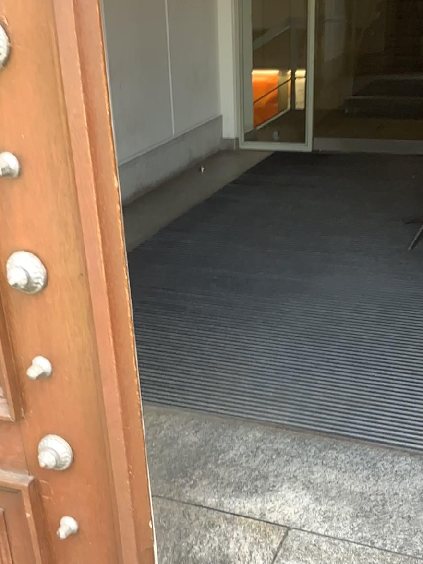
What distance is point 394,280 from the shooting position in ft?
12.9

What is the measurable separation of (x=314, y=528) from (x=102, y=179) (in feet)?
4.93

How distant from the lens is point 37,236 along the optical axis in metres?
1.07

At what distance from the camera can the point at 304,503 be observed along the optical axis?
2.25m

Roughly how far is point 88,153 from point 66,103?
2.6 inches

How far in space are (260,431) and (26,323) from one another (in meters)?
1.63

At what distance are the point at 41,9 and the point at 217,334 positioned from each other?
2541 mm

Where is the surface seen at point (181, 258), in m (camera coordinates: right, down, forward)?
(-0.17, -0.13, 4.33)

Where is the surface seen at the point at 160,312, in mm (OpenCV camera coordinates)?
(-247, 147, 3666)

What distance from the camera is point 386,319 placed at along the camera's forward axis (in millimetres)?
3486

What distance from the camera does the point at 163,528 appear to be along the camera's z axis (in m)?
2.16

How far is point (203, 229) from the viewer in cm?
476

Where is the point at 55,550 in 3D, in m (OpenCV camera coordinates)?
(-0.28, 0.47, 1.32)

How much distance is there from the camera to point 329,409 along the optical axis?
2.76m

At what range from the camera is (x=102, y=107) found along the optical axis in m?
0.94

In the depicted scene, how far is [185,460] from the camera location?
2.47 m
